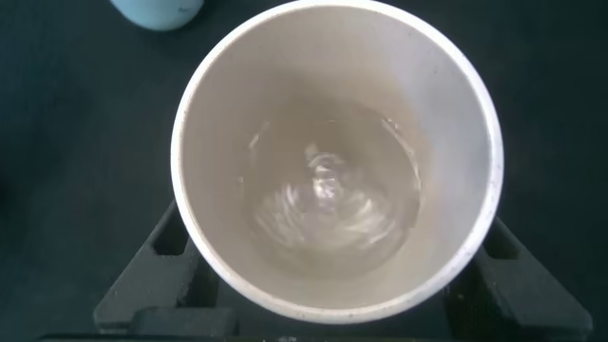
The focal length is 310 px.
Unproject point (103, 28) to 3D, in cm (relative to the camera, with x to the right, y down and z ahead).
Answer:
(-15.2, -11.1, 23.4)

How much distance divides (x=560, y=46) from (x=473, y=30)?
5.5cm

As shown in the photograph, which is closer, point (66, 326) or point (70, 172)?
point (66, 326)

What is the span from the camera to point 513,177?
0.178m

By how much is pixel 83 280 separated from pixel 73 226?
35 mm

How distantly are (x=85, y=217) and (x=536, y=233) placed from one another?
26.7 centimetres

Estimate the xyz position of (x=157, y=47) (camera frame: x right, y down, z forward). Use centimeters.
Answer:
(-10.6, -9.4, 22.5)

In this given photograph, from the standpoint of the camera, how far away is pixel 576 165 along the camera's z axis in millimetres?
177

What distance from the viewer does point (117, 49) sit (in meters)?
0.227

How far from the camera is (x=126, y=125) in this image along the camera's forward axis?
20.9 cm

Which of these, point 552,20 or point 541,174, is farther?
point 552,20

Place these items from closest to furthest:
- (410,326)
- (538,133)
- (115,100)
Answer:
(410,326) → (538,133) → (115,100)

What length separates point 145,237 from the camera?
0.612ft

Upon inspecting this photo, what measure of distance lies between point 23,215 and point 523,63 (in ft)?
1.112

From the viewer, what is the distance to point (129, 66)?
222 millimetres

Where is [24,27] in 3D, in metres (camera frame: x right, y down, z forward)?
(-0.218, -0.116, 0.240)

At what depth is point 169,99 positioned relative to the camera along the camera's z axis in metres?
0.211

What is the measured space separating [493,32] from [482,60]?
2.4 cm

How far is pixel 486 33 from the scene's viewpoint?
0.679ft

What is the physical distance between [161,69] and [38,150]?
0.100 m

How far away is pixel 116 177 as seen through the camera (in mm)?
199

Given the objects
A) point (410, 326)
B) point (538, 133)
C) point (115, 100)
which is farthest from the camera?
point (115, 100)

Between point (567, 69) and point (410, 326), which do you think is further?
point (567, 69)
